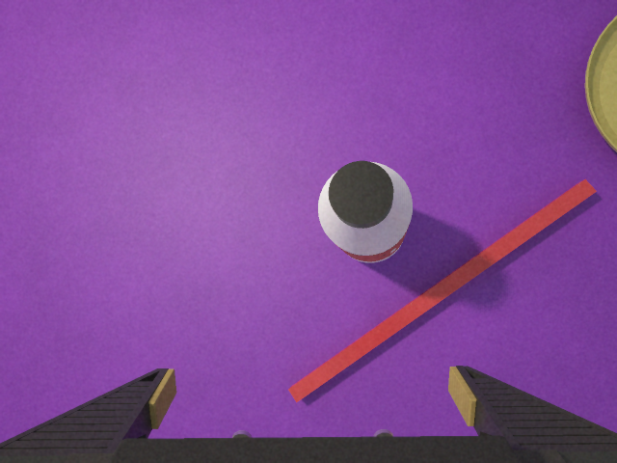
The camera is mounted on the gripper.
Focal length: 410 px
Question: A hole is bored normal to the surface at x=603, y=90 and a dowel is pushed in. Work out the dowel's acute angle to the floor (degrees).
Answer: 88

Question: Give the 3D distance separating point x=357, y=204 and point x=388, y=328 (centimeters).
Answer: 12.4

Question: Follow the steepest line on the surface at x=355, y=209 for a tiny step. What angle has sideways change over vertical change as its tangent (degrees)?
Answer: 90

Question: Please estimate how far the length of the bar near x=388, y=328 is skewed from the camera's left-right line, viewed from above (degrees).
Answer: 35

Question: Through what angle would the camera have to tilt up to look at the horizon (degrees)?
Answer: 77

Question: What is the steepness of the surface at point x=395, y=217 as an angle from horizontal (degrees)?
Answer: 61

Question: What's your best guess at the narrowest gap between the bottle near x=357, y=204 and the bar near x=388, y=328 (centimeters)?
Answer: 3.4

